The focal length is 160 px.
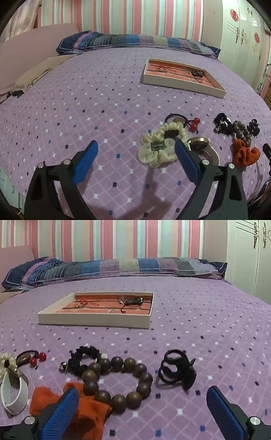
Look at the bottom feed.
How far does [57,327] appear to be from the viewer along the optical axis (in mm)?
381

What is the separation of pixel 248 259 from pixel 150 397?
1651 millimetres

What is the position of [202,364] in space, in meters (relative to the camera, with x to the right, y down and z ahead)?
(0.110, 0.056, 0.234)

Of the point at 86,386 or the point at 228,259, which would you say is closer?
the point at 86,386

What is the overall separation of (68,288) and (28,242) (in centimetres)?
162.6

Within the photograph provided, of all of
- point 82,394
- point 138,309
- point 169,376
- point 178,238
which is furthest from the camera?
point 178,238

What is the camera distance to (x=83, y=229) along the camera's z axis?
157.1cm

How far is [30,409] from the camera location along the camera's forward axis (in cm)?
12.5

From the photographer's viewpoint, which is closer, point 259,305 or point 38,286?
point 259,305

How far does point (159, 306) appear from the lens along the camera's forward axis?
52.2 centimetres

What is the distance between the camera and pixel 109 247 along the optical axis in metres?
1.692

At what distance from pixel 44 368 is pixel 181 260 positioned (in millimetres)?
1479

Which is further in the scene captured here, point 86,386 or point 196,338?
point 196,338

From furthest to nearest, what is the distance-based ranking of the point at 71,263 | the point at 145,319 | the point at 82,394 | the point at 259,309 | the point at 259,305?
the point at 71,263 > the point at 259,305 > the point at 259,309 > the point at 145,319 > the point at 82,394

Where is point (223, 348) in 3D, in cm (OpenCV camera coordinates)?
(17.3, 3.3, 27.3)

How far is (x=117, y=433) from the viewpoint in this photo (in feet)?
0.474

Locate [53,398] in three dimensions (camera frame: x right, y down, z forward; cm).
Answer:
(-8.9, 7.1, 13.8)

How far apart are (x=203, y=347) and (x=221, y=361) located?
51mm

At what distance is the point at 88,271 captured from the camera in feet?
3.969

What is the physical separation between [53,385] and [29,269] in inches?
65.95

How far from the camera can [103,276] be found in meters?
1.203

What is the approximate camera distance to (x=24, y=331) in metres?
0.375

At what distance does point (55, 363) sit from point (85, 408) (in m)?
0.150
